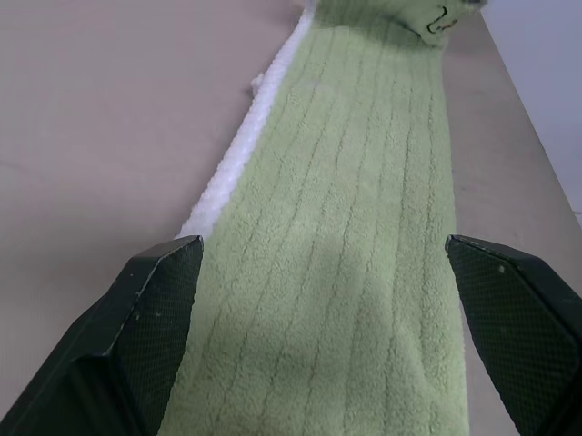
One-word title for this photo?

Towel

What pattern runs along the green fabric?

Thin lengthwise lines

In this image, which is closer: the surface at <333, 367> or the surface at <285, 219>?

surface at <333, 367>

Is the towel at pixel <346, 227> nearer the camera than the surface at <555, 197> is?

yes

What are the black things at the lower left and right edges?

Gripper fingers

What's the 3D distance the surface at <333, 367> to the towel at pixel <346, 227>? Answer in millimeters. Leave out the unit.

55

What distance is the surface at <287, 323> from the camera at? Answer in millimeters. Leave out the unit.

112

